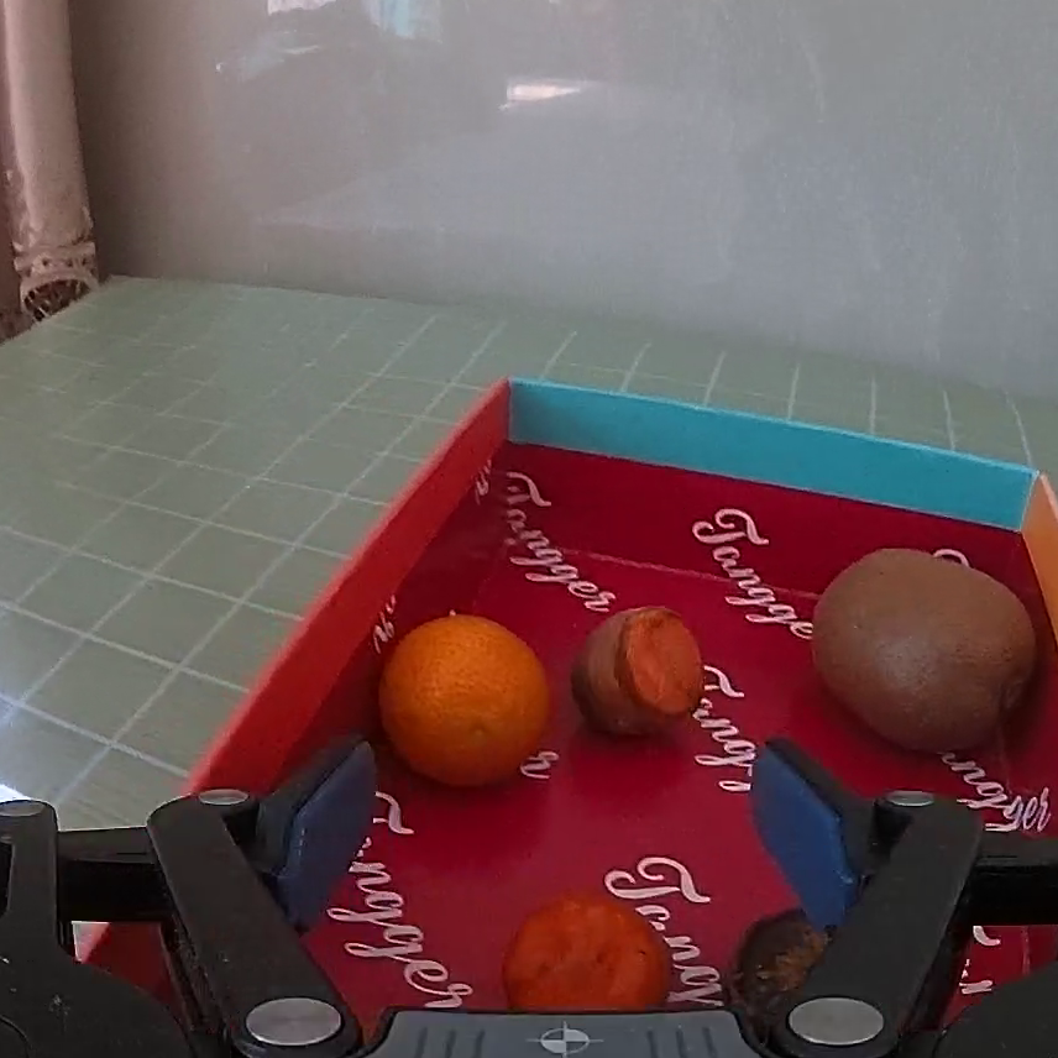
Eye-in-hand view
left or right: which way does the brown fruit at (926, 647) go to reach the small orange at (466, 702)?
left
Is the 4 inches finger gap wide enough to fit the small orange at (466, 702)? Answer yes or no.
yes
